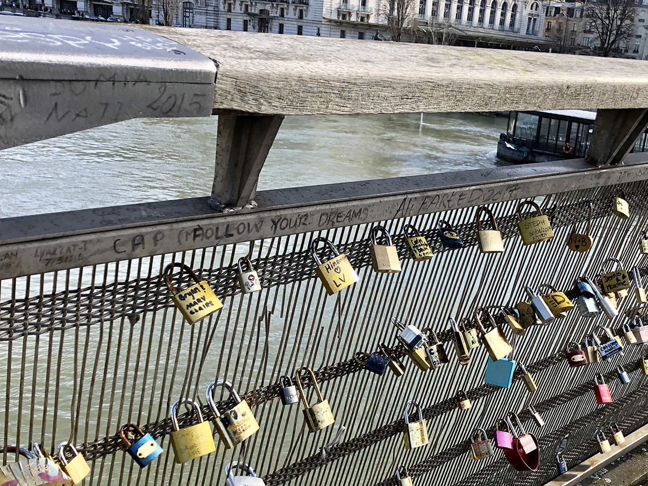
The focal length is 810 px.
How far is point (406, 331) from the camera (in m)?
2.727
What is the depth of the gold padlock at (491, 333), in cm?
307.0
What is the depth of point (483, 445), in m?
3.441
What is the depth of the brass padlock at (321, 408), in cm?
244.5
